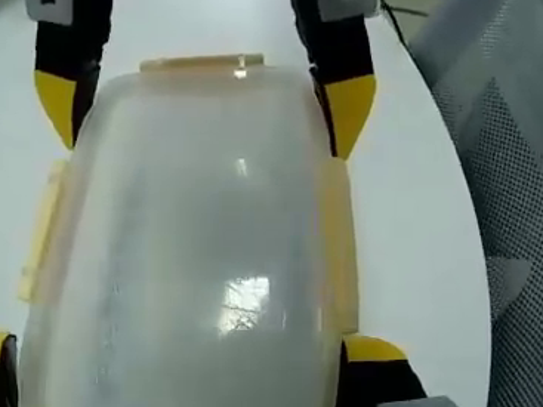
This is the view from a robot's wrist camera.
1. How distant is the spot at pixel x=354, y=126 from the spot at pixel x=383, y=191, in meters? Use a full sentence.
The actual distance between the spot at pixel x=383, y=191 and the spot at pixel x=354, y=126 is close to 0.085 m.
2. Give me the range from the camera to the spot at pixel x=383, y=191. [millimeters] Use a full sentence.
The spot at pixel x=383, y=191 has a depth from the camera of 197 mm.
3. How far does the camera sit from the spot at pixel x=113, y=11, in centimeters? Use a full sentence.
Seen from the camera, the spot at pixel x=113, y=11 lies at a depth of 30.1 cm.
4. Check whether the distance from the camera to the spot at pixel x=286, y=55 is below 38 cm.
yes
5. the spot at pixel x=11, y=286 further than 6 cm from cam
yes
